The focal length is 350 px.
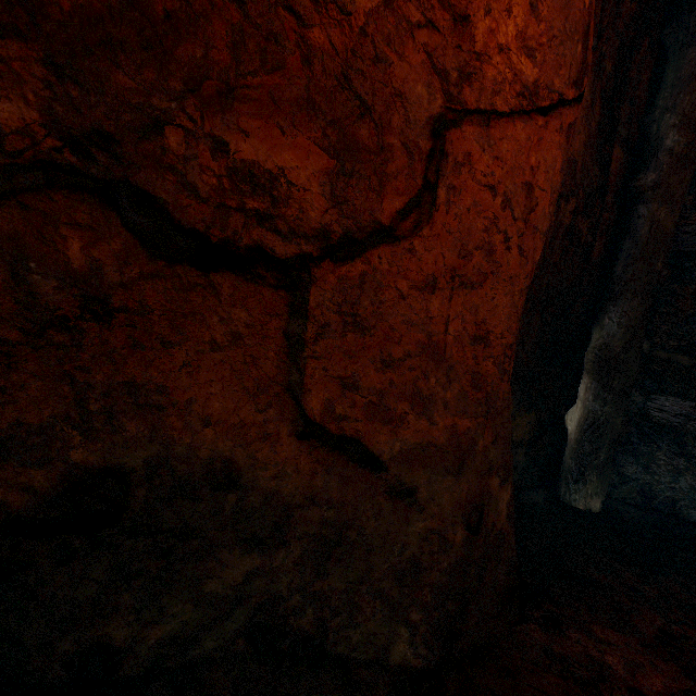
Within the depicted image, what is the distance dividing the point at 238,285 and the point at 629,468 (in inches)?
154

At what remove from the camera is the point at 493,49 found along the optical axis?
4.49 ft

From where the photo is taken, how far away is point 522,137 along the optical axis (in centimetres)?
152

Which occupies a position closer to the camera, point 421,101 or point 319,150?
point 319,150

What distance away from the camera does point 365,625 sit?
123cm

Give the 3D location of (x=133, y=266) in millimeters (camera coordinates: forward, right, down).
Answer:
(981, -605, -228)

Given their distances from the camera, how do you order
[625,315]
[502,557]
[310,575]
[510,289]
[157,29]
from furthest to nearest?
[625,315], [510,289], [502,557], [310,575], [157,29]

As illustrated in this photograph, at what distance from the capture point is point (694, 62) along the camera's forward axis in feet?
8.50

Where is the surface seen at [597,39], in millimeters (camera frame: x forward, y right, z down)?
(2379, 1706, -2108)

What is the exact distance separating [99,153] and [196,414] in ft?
2.48

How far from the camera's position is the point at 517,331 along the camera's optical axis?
1.77 m

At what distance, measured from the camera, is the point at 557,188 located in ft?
5.82

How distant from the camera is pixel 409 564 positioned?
127cm

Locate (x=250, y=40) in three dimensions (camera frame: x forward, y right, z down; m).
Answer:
(0.96, -0.27, -0.85)

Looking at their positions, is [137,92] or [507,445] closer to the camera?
[137,92]

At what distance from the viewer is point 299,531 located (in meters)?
1.23

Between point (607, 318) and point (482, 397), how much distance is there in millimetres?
2054

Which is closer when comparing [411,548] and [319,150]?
[319,150]

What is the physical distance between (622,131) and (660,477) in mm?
3039

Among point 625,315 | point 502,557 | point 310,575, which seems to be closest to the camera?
point 310,575

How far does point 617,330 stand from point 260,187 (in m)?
2.98

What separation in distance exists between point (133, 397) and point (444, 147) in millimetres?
1388

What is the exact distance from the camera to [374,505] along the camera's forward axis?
1.28 m
